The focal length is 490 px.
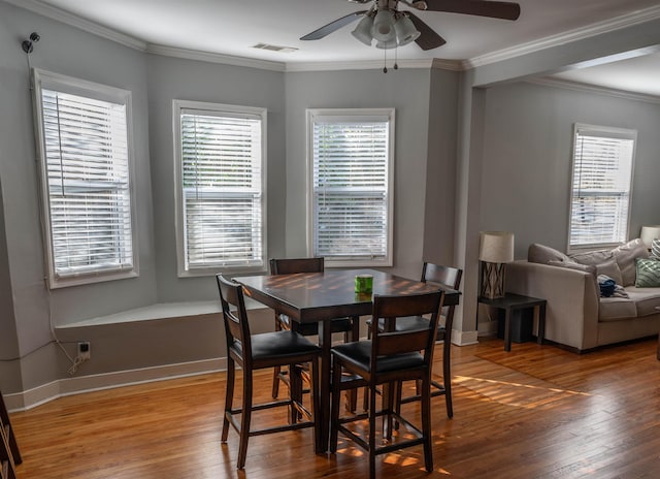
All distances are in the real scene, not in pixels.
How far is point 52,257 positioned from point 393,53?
3147mm

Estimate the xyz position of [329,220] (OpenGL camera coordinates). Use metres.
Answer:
(0.00, 0.18, -4.66)

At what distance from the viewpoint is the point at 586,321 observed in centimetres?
441

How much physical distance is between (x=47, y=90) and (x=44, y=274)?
4.13 feet

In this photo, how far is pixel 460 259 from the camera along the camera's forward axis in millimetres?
4699

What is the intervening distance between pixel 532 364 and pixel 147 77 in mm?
4092

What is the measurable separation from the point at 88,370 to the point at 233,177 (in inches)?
77.2

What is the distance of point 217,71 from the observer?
14.2 feet

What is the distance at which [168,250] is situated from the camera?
4270 millimetres

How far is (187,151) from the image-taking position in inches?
167

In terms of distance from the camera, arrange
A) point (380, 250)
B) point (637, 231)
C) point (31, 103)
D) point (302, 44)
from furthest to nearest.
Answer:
point (637, 231), point (380, 250), point (302, 44), point (31, 103)

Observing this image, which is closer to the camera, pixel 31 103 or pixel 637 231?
pixel 31 103

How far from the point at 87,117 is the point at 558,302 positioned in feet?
14.3

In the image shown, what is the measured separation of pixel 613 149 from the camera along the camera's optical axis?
19.5 feet

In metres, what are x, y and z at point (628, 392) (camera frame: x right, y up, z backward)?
(2.21, -1.14, -3.61)

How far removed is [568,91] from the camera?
17.8ft

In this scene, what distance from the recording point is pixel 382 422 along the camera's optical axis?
3.10m

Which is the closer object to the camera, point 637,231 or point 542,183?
point 542,183

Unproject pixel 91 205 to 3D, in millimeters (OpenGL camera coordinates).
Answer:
(-1794, 252, -3660)

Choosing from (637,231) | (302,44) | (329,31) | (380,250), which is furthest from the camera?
(637,231)

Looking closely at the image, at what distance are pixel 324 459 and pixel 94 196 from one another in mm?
2534

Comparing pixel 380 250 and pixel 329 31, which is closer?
pixel 329 31

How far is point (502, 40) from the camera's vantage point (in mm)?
3844
